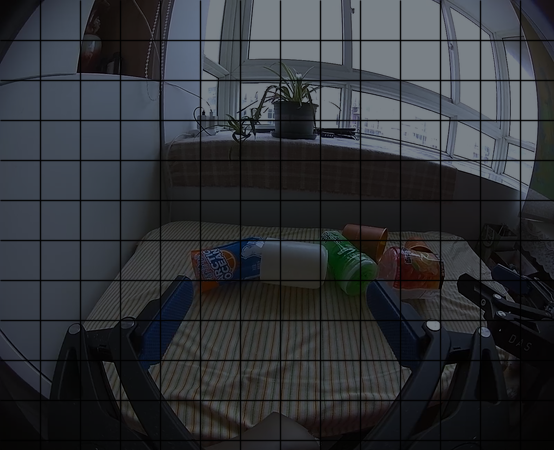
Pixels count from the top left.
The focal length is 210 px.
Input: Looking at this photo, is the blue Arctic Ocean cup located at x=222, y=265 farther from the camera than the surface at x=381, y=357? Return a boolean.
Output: True
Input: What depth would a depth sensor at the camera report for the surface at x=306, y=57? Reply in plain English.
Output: About 1004 mm.
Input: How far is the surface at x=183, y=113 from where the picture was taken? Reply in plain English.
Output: Depth: 607 mm.
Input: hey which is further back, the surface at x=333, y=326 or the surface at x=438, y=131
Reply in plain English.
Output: I'd go with the surface at x=438, y=131.
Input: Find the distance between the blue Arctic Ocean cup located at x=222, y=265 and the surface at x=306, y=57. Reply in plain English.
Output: Straight line: 1277 mm.
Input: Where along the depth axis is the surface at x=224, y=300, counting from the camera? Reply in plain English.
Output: 295 mm, roughly.
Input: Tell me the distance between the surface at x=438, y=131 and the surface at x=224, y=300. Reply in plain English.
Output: Roughly 1680 mm.
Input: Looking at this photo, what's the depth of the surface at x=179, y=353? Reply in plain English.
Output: Depth: 202 mm.
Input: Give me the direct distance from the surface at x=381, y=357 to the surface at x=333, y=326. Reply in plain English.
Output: I'd say 81 mm.
